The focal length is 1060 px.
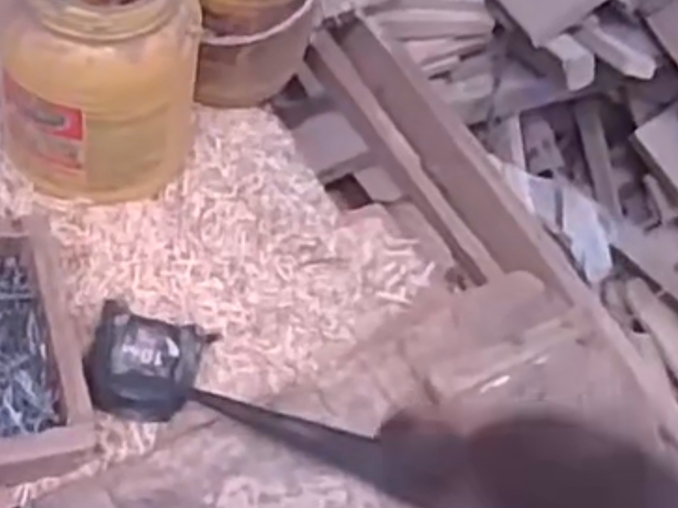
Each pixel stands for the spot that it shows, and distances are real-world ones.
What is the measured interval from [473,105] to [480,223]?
0.470 meters

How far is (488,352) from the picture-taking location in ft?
2.783

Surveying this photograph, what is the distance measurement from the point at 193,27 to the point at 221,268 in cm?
20.4

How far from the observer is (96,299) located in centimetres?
82.6

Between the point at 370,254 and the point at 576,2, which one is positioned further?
the point at 576,2

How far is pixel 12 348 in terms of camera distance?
751 millimetres

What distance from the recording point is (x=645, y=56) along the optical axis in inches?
54.23

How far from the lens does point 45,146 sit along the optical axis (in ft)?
2.690

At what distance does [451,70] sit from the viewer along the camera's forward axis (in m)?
1.400

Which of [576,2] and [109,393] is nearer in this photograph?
[109,393]

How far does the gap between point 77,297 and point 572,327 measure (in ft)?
1.308

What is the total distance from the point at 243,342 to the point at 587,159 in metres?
0.978

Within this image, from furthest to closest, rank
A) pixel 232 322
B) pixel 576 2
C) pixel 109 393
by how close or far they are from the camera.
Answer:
pixel 576 2 > pixel 232 322 > pixel 109 393

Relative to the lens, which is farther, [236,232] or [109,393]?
[236,232]

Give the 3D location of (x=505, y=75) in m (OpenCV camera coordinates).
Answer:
(0.221, -0.238, 1.424)

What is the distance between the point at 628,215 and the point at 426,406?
1009 mm

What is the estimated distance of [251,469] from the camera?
77.2cm

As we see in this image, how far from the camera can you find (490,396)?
0.827 m

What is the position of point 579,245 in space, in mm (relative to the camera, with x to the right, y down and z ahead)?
(348, -13, 1559)

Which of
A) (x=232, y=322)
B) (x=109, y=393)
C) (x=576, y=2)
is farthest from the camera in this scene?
(x=576, y=2)

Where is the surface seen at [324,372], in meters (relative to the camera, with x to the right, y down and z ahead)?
(-0.012, 0.094, 0.846)

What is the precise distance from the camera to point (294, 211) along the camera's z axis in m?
0.941

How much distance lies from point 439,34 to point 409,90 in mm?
278
